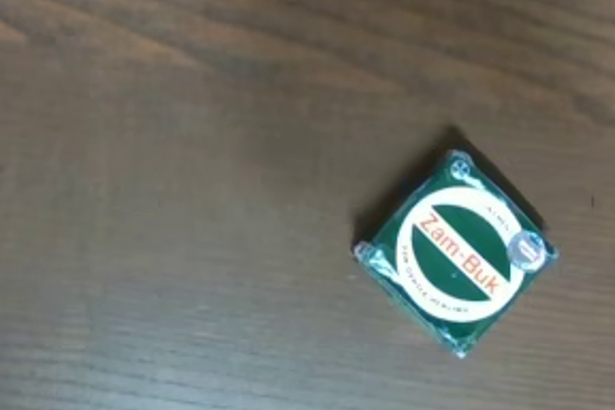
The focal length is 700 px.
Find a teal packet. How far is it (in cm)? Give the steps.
Pixel: (460, 250)
Endpoints: (403, 307), (509, 201)
Size in pixels = √((509 − 403)² + (307 − 201)²) = 150 px
True size ≈ 6.3 cm
Distance from the camera = focal length × true size / size in pixels = 700 × 6.3 / 150 = 29.4 cm
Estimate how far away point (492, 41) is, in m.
0.316
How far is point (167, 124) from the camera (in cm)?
29.9
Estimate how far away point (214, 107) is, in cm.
30.1
